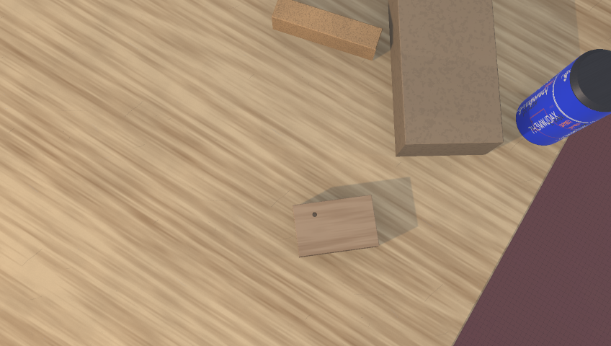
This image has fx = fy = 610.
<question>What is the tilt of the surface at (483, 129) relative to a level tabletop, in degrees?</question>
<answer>0</answer>
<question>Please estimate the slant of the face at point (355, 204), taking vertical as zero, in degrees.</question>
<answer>90</answer>
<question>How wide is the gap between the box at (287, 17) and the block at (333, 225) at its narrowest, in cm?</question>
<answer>14.3</answer>
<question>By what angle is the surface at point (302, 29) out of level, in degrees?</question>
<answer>89</answer>
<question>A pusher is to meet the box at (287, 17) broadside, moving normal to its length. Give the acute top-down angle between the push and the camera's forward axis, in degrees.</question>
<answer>18</answer>
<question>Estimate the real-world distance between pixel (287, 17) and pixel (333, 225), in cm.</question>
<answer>21.0</answer>
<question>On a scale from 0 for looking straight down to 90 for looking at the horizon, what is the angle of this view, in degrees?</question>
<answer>10</answer>
